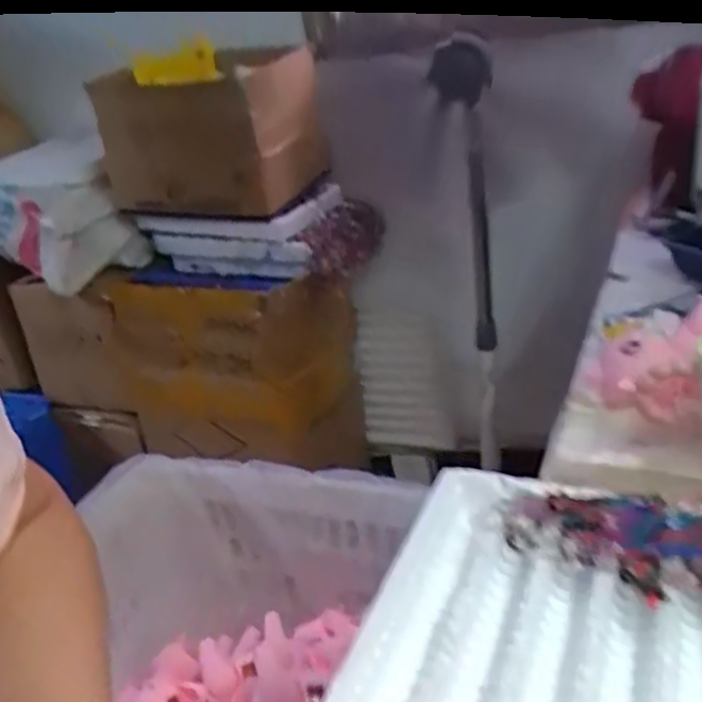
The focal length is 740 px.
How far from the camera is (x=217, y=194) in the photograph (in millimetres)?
1315

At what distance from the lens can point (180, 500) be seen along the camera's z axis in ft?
3.923

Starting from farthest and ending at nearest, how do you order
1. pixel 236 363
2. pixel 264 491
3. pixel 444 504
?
pixel 236 363
pixel 264 491
pixel 444 504

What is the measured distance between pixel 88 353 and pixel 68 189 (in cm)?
37.6

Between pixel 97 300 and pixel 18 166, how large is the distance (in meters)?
0.317

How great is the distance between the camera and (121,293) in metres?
1.514

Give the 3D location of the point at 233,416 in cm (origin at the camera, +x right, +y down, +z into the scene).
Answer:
(-24.0, 13.3, 151.1)

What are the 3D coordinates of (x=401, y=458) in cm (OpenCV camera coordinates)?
(13.1, 27.9, 191.7)

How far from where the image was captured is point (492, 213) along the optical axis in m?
1.421

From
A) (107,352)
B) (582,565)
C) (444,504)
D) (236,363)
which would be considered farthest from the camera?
(107,352)

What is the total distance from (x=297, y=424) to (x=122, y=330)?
0.409 m

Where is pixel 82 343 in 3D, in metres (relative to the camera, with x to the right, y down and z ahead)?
(-0.592, -0.018, 1.633)

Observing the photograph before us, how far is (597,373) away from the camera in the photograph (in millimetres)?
638

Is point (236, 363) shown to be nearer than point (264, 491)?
No

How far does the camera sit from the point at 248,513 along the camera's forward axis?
1167 mm

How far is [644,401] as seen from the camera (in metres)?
0.533

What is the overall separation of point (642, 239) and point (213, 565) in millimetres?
831

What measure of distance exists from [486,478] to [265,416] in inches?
42.47

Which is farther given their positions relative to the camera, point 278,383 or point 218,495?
point 278,383

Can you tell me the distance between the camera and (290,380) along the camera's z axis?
1493 mm

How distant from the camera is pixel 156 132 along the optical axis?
1278 millimetres

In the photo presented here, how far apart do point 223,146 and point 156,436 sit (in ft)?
2.150

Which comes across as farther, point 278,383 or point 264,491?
point 278,383
